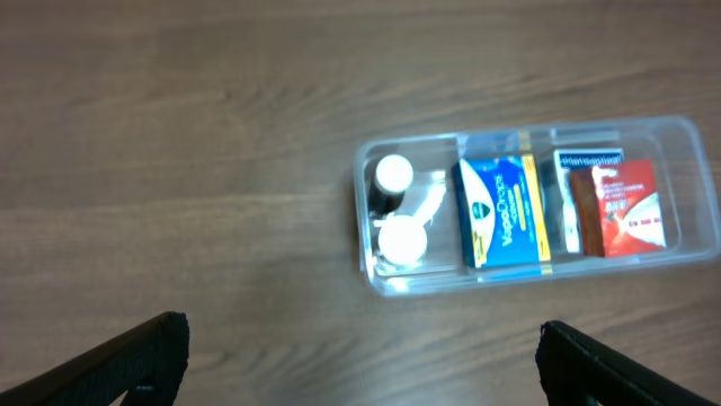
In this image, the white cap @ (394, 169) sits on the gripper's right.
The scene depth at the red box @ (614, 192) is 0.341 m.
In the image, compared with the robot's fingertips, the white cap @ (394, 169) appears higher.
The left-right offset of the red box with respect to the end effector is 0.237 m right.
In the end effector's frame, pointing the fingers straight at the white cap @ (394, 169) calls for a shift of 0.026 m right and 0.032 m down.
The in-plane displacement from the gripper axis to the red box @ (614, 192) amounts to 0.237 m right and 0.068 m down.
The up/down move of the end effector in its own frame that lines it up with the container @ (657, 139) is 0.027 m down.
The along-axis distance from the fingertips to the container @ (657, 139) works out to 0.275 m.
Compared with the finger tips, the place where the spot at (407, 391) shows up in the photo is lower.
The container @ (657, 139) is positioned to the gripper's right.
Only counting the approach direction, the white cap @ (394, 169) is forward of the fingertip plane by 0.204 m.
